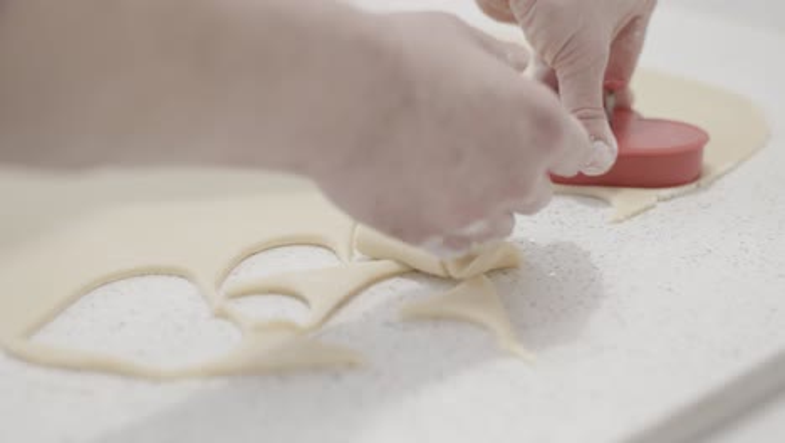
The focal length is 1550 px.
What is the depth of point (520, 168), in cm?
69.3
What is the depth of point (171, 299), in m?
0.766
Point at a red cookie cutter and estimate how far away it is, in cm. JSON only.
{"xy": [649, 153], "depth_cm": 86.3}
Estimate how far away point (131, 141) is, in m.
0.622
